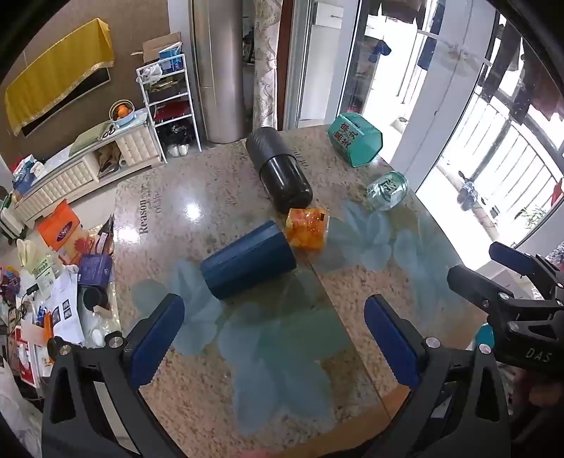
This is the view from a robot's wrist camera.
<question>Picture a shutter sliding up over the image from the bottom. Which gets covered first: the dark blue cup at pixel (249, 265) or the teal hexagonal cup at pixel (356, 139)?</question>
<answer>the dark blue cup</answer>
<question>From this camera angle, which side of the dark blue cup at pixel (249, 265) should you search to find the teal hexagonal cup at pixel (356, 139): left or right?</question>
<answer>right</answer>
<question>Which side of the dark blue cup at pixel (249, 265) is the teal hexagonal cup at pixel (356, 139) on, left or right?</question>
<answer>right</answer>
